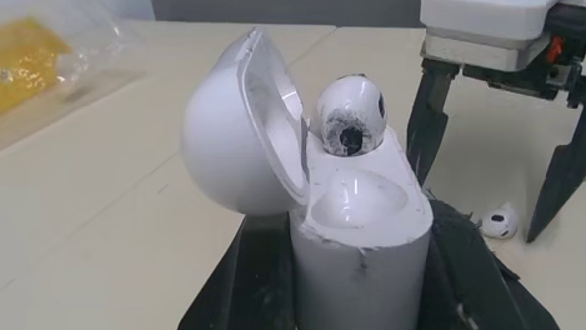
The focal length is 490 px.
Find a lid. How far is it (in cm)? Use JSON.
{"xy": [244, 155], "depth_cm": 6.5}
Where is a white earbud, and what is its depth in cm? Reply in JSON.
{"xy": [499, 224], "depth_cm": 24.6}
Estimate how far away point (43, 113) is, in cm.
47.0
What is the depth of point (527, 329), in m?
0.06
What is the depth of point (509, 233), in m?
0.24
